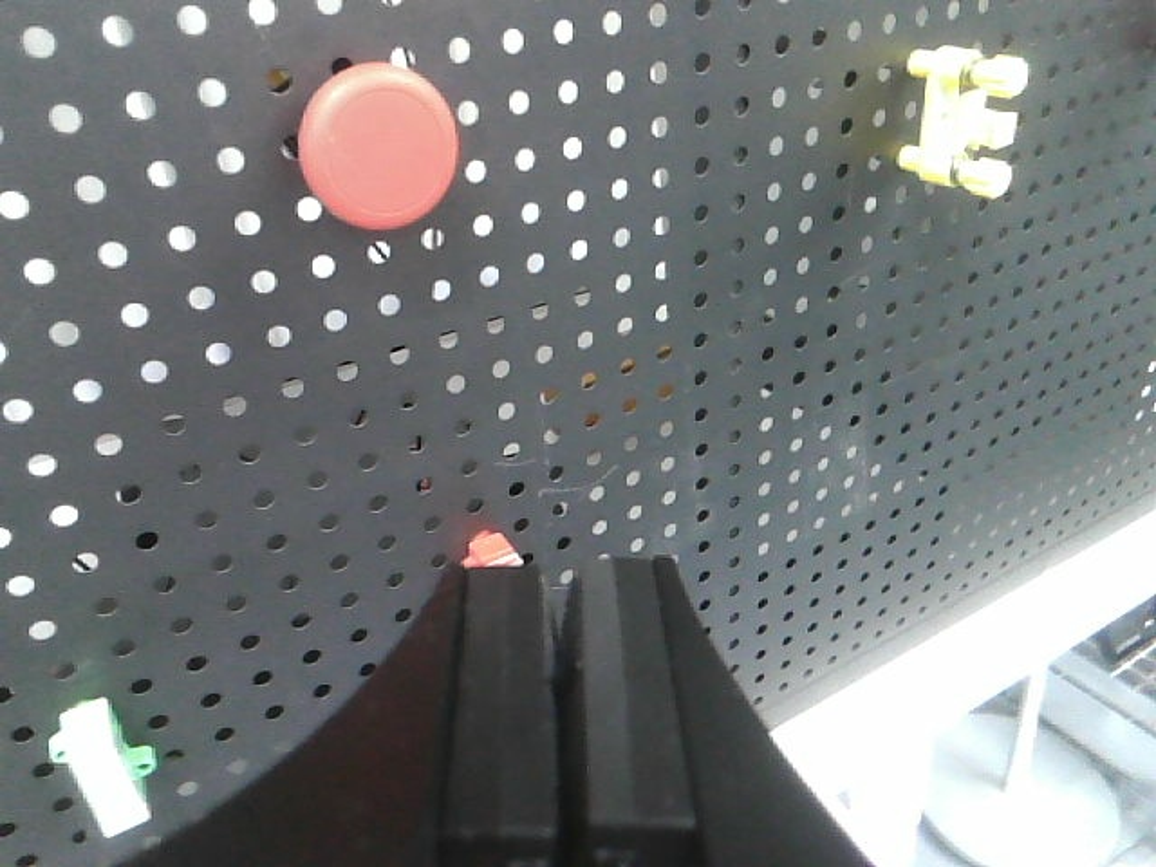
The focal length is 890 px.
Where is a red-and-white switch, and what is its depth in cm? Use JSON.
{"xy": [490, 548], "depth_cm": 30.0}
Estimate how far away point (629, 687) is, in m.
0.085
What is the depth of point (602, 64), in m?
0.257
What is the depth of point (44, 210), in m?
0.204
